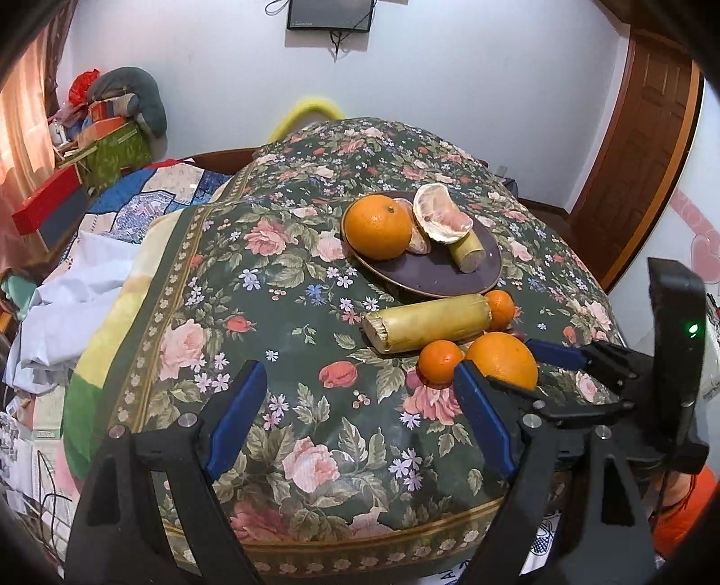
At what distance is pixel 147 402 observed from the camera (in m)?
0.15

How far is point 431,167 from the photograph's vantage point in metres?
0.58

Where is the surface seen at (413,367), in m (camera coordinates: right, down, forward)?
(0.041, 0.060, 0.207)

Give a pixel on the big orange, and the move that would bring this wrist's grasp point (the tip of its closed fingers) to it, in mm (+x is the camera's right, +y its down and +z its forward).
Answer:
(504,360), offset (101, 15, 40)

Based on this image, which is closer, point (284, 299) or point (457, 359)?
point (457, 359)

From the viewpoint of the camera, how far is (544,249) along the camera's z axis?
0.38 metres

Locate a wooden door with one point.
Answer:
(639,158)

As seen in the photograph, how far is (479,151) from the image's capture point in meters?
1.51

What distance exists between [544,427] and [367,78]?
1561 millimetres

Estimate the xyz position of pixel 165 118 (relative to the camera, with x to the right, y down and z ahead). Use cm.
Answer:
(-106.7, -94.0, 100.4)

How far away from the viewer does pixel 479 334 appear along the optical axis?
0.24 m

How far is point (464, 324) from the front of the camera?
215mm

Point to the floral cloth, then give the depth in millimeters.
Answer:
[270, 288], 237 millimeters

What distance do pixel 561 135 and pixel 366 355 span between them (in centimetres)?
220.0

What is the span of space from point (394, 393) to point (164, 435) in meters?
0.16

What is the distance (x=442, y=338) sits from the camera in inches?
8.28

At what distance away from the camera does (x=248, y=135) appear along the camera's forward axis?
126.9cm

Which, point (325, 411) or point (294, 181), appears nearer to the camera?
point (325, 411)

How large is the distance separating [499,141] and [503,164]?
0.18 m

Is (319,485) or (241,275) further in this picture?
(241,275)
